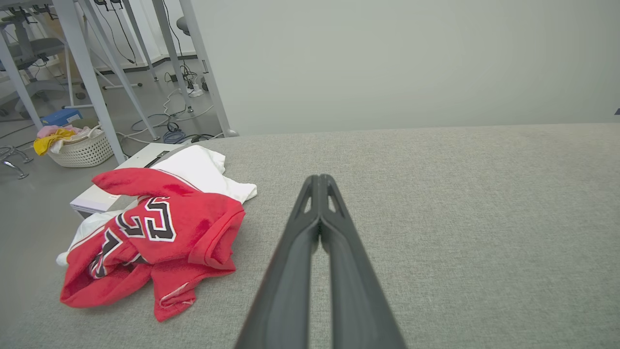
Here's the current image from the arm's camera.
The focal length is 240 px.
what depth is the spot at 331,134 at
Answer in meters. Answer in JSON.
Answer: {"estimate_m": 0.458}
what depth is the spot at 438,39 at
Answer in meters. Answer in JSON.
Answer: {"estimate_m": 0.549}
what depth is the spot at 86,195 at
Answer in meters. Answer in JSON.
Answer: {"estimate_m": 0.688}
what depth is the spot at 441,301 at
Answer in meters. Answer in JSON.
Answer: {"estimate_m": 0.202}
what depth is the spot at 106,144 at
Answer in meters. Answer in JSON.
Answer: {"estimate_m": 1.128}
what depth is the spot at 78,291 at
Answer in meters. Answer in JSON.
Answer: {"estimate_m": 0.218}
